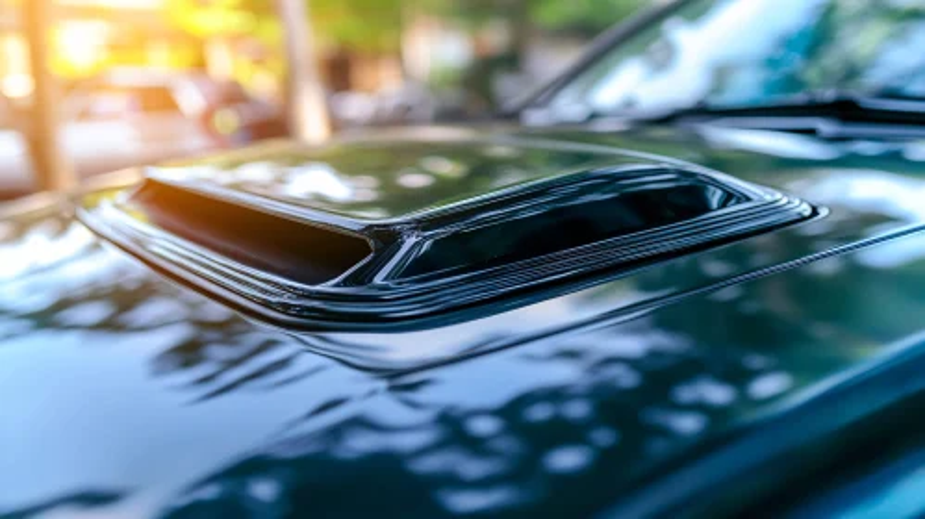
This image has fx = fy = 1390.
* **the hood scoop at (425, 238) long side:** 55.0 centimetres.
